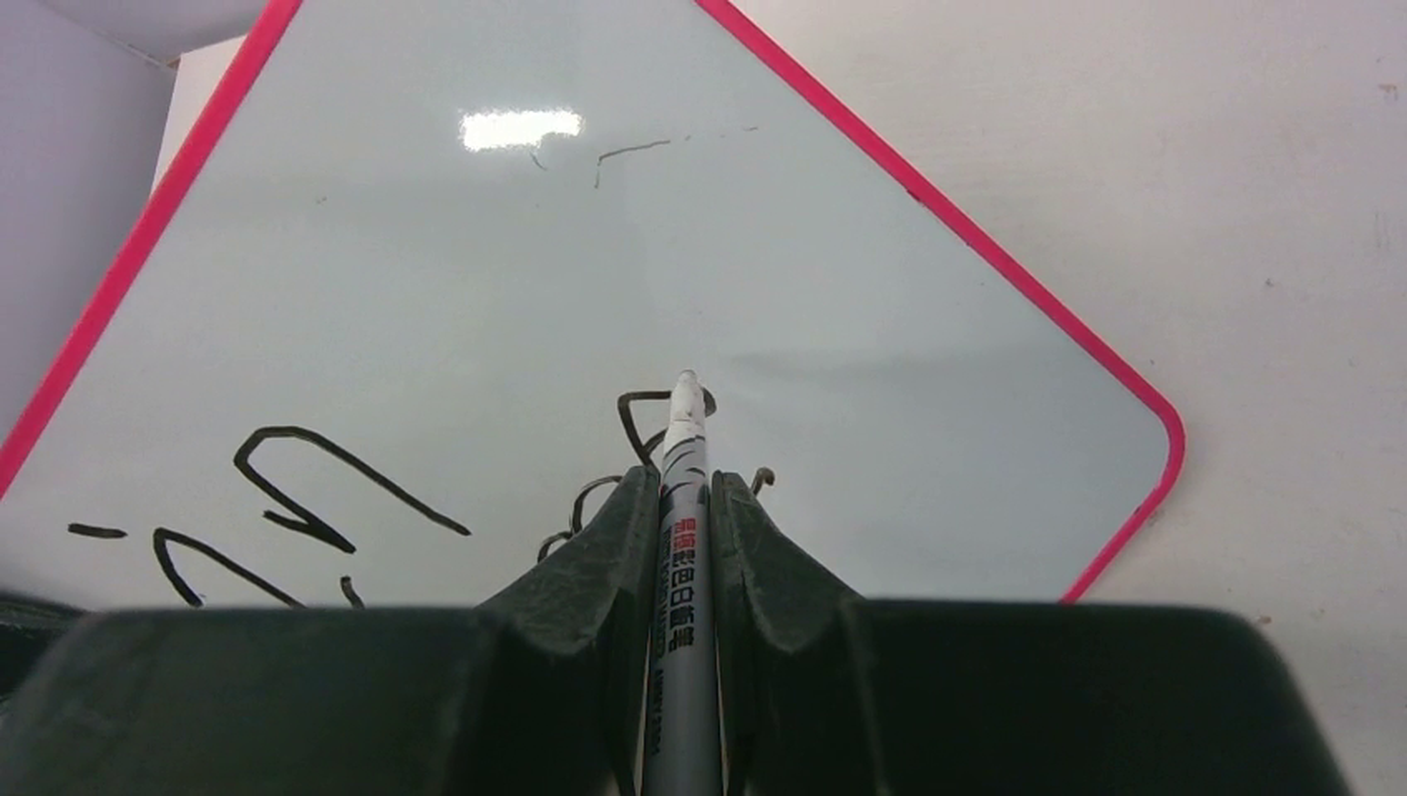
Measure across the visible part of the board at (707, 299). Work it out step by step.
Real size ≈ 26.6 cm
Edge pixels: (92, 305), (1051, 296)
Apparent size = √((1051 - 92)² + (305 - 296)²) = 959 px
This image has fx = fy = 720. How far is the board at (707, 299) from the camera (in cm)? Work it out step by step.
Distance from the camera = focal length · real size / apparent size = 720 · 26.6 / 959 = 20.0 cm
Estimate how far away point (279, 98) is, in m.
0.171
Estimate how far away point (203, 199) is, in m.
0.174
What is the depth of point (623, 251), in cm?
19.6
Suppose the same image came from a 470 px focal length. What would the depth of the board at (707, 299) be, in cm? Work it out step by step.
Distance from the camera = focal length · real size / apparent size = 470 · 26.6 / 959 = 13.0 cm
